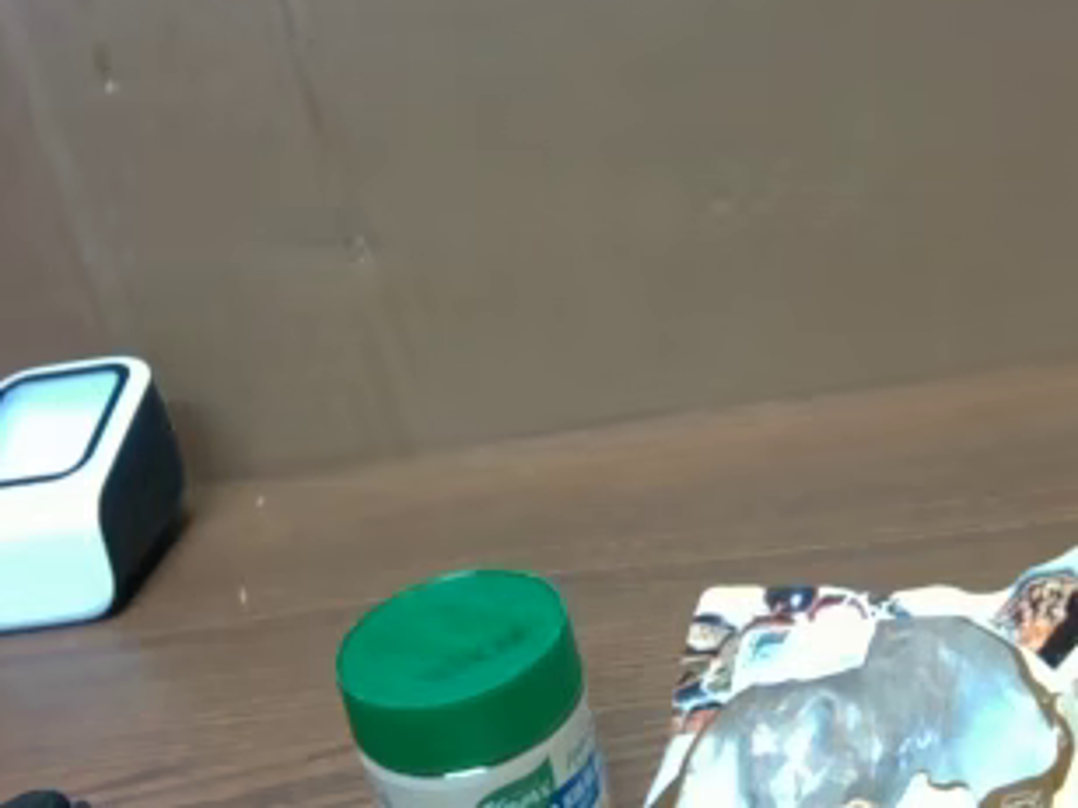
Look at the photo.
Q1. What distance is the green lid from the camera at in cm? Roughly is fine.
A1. 30 cm

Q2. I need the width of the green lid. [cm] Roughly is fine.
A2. 6 cm

